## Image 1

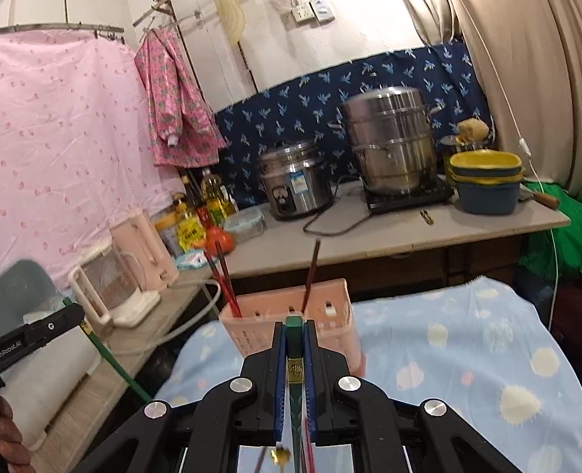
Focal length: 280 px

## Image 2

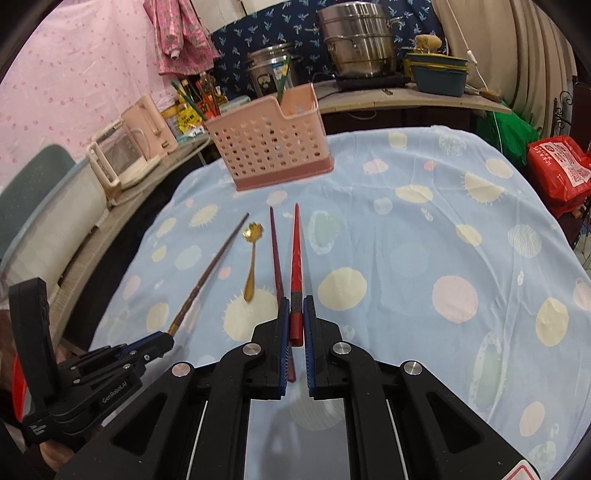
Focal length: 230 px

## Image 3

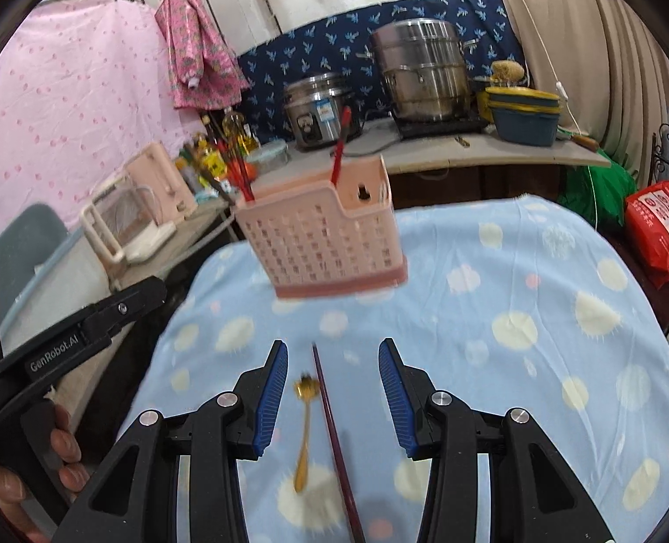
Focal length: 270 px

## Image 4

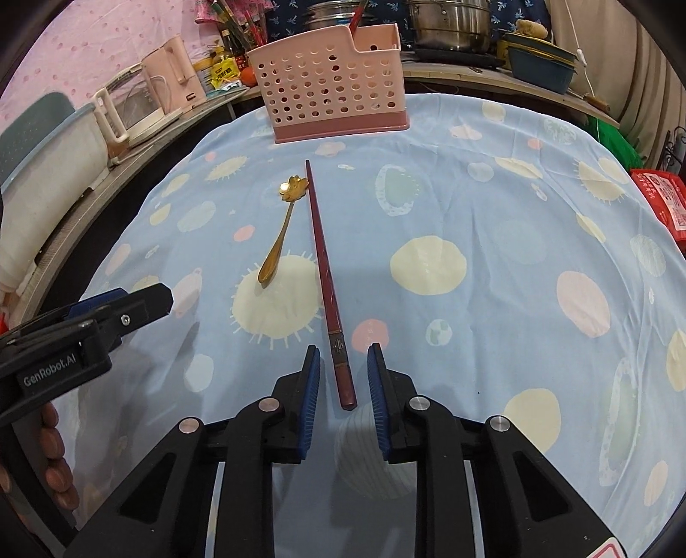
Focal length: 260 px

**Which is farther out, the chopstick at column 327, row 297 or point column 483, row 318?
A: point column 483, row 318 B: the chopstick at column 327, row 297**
B

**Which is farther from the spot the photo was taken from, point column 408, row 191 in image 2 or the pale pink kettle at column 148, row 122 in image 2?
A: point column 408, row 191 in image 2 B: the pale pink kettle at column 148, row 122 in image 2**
B

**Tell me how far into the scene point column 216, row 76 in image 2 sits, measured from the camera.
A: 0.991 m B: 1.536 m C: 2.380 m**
A

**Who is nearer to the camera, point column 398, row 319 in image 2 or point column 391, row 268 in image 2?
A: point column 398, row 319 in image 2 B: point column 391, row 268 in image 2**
A

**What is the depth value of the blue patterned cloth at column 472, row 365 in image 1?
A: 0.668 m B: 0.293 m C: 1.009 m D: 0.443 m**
B

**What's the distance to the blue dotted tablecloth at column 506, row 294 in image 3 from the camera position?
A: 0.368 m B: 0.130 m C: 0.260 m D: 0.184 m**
C

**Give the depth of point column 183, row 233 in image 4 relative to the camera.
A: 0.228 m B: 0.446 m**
A

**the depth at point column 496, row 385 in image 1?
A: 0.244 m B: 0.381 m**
A

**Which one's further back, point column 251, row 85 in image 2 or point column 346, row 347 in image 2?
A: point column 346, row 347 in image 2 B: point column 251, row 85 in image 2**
B

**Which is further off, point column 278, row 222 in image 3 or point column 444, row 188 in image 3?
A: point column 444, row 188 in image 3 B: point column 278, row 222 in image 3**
A

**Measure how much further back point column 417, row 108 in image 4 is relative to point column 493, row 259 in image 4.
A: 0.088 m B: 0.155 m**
B

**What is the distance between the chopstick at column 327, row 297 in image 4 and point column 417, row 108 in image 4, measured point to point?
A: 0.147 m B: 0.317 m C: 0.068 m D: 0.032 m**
B

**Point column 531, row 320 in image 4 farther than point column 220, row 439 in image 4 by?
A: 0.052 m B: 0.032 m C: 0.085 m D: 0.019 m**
A

